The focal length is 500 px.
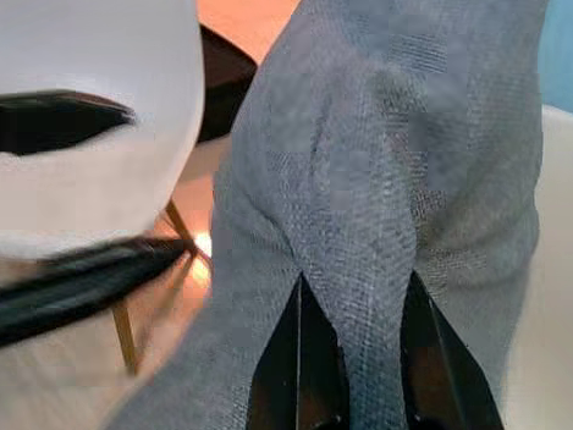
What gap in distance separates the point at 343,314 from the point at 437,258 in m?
0.052

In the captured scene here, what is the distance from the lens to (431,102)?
0.330 ft

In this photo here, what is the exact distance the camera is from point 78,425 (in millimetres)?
893

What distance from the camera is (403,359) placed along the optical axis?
0.072 meters

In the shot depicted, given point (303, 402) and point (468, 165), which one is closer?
point (303, 402)

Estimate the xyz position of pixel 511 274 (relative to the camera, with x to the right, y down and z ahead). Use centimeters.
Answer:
(6.4, 1.7, 13.9)

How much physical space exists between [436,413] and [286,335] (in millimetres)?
24

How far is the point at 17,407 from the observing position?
89.1 cm

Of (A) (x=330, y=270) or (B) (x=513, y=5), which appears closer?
(A) (x=330, y=270)

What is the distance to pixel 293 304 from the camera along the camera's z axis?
0.263 feet

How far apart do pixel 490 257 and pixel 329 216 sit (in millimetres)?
68

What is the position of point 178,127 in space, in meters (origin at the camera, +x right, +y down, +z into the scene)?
(-0.178, -0.146, 0.833)

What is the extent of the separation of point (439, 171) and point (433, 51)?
2.7 cm

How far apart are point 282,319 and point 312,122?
0.043 meters

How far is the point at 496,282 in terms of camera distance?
0.136 m

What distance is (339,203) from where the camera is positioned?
0.275ft

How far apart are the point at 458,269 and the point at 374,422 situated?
64 mm

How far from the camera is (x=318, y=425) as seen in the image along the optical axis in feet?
0.213

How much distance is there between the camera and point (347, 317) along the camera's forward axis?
7.5 cm

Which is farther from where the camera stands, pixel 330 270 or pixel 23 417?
pixel 23 417

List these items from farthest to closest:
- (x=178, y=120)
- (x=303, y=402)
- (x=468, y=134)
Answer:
1. (x=178, y=120)
2. (x=468, y=134)
3. (x=303, y=402)

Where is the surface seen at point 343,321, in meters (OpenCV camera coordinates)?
(0.009, 0.016, 0.075)

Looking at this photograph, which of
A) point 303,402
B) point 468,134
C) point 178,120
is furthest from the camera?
point 178,120
